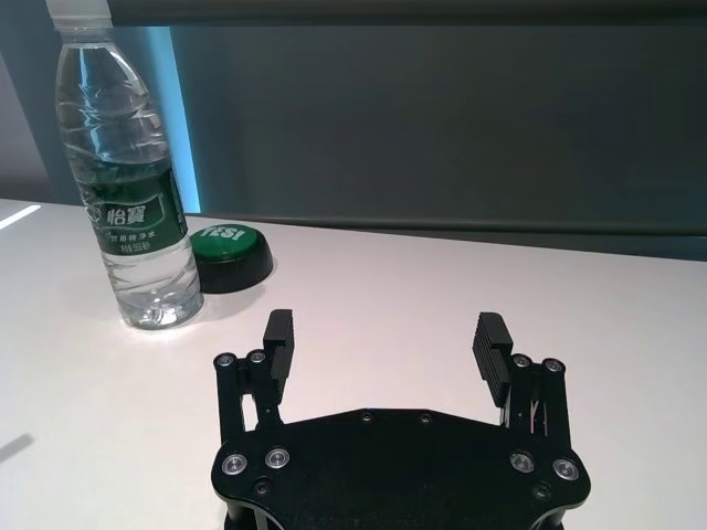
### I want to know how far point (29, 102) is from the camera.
About 58.5 cm from the camera.

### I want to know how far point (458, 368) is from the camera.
About 30.5 cm from the camera.

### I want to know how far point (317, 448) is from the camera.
About 10.5 cm from the camera.

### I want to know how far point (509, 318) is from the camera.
About 35.4 cm from the camera.

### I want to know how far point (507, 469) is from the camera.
About 9.9 cm from the camera.

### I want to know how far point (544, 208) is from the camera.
About 94.8 cm from the camera.

